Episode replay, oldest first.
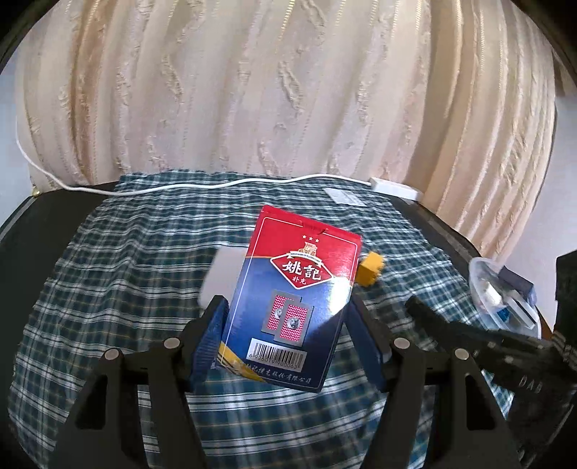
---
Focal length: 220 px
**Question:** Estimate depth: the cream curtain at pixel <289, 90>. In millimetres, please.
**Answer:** About 381 mm from the camera.

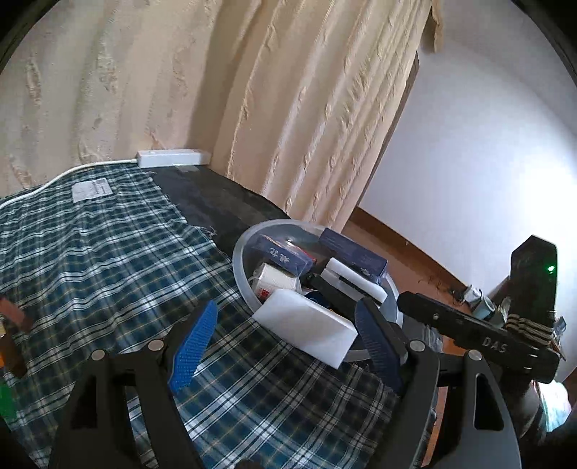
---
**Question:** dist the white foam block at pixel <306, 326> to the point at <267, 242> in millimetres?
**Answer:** My estimate is 110 mm.

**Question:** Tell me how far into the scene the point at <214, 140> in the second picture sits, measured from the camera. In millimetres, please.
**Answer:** Roughly 488 mm from the viewpoint.

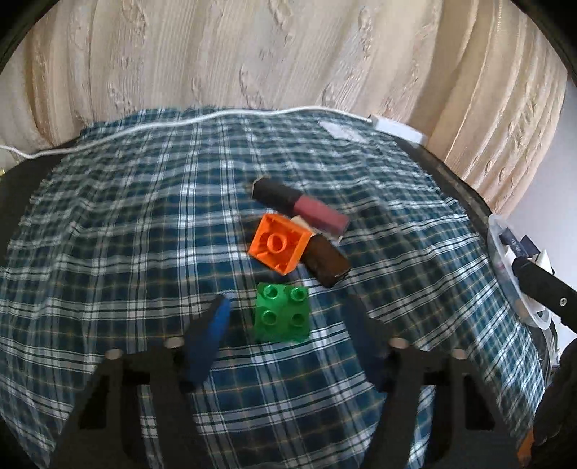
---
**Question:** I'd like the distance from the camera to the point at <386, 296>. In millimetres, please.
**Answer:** The depth is 158 mm.

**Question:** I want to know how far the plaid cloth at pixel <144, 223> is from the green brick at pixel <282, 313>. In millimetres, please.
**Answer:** They're about 135 mm apart.

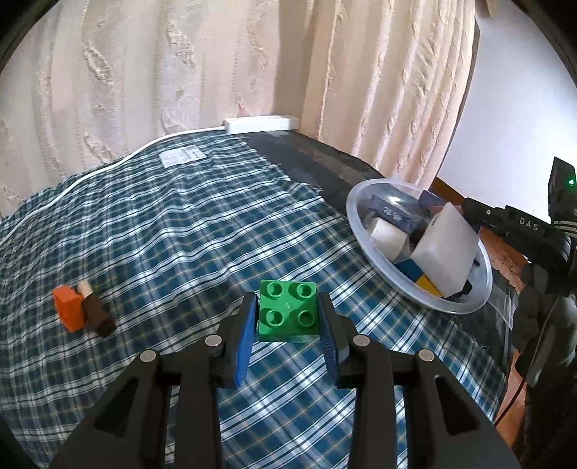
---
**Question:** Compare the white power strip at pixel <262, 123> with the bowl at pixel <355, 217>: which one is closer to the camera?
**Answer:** That's the bowl.

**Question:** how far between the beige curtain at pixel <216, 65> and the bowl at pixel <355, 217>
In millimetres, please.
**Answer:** Looks like 405 mm.

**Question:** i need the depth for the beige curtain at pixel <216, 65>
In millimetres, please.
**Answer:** Approximately 328 mm.

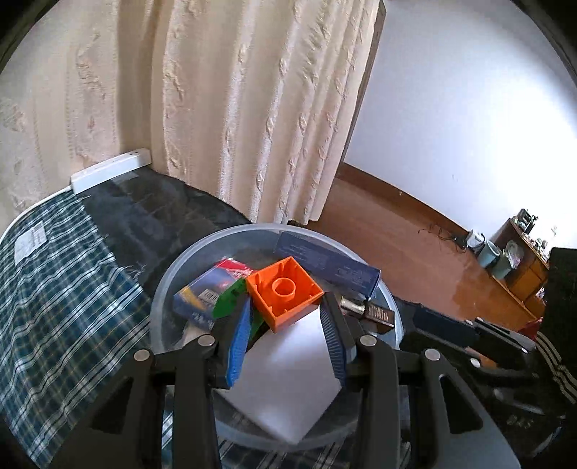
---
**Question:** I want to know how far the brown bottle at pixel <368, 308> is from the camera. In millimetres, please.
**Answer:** Depth: 172 mm.

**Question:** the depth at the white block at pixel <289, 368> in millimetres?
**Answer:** Estimated at 113 mm.

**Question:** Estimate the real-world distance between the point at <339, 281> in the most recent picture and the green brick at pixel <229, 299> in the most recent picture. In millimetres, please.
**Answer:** I get 93 mm.

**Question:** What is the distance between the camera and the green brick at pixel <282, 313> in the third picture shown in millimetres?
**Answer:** Looks like 117 mm.

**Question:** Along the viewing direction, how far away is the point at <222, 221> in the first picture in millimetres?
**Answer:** Its depth is about 320 mm.

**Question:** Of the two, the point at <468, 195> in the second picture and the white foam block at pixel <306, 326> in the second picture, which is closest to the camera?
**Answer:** the white foam block at pixel <306, 326> in the second picture

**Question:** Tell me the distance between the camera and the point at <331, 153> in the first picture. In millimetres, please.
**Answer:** The depth is 492 mm.

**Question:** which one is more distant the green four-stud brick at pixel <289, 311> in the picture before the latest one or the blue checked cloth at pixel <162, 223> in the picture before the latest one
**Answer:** The blue checked cloth is the more distant one.

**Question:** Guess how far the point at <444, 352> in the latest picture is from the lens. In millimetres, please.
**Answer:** It's roughly 86 mm from the lens.

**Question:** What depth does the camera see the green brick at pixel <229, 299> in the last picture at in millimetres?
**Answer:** It's 130 mm away.

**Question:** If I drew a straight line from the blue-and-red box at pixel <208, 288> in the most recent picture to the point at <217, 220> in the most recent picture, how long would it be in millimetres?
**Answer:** ~147 mm

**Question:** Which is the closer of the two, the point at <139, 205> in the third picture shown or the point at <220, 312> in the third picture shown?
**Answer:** The point at <220, 312> in the third picture shown.

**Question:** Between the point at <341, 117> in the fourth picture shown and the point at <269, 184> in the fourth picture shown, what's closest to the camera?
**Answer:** The point at <269, 184> in the fourth picture shown is nearer the lens.

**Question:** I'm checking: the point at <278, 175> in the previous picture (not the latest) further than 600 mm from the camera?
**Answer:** No.

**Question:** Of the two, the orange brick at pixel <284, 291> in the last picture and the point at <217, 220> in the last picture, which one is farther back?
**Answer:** The point at <217, 220> in the last picture.

